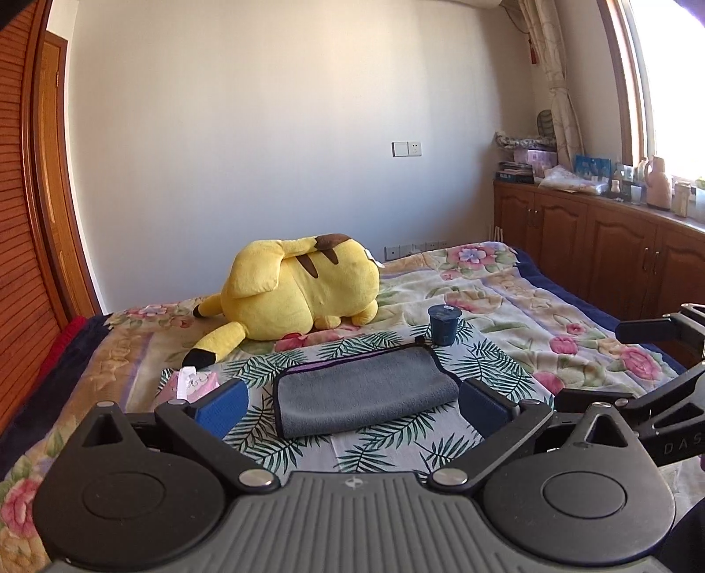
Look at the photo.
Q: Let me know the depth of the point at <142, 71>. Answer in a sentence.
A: Judging by eye, the point at <142, 71> is 1.11m from the camera.
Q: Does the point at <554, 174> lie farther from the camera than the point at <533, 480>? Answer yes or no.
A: yes
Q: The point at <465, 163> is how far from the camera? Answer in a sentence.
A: Looking through the camera, the point at <465, 163> is about 1.75m away.
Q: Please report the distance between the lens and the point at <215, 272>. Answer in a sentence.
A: In this image, the depth of the point at <215, 272> is roughly 1.69m.
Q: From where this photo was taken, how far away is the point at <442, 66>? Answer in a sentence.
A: In this image, the depth of the point at <442, 66> is roughly 1.48m.
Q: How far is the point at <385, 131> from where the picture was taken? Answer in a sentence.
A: Judging by eye, the point at <385, 131> is 1.59m from the camera.
